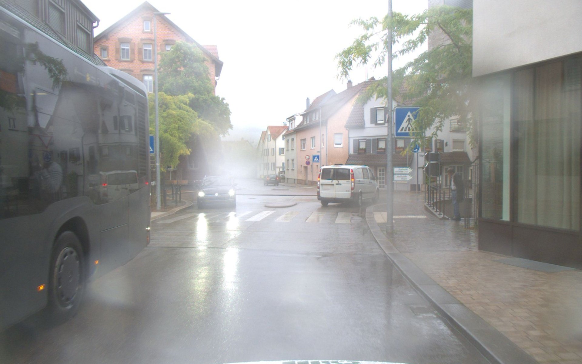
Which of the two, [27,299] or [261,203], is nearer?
[27,299]

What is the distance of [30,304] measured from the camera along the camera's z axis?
414 centimetres

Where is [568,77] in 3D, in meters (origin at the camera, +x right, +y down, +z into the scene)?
(4.64, -1.64, 8.33)

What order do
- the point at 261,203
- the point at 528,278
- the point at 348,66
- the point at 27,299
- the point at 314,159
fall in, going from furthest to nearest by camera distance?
the point at 314,159
the point at 261,203
the point at 348,66
the point at 528,278
the point at 27,299

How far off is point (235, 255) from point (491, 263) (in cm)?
462

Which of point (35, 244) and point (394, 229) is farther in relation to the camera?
point (394, 229)

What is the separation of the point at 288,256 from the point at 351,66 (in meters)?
7.33

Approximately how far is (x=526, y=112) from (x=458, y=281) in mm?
3956

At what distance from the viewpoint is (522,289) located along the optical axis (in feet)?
20.5

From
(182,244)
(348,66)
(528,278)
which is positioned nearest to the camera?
(528,278)

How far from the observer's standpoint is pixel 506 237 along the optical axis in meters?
9.14

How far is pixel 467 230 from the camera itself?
12.7m

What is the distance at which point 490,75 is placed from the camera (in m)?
9.41

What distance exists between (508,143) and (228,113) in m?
37.5

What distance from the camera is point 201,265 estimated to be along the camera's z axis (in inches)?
325

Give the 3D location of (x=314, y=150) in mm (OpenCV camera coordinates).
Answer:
(2231, -3245, 58672)

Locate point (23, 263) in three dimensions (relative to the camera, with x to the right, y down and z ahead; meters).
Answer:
(-2.32, 0.68, 4.16)

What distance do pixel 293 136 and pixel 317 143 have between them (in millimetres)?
12739

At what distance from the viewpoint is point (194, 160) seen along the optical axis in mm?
45778

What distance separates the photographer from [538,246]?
8.46m

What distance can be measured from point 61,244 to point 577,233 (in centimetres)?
738

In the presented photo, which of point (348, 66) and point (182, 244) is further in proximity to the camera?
point (348, 66)

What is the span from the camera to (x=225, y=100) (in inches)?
1758
